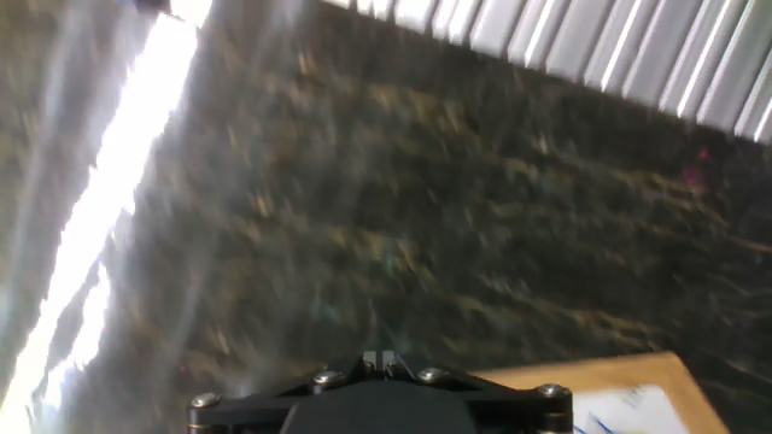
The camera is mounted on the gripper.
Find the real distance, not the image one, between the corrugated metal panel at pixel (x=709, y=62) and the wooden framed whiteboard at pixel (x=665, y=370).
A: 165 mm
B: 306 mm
B
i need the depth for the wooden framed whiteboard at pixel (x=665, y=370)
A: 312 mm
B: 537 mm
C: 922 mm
B
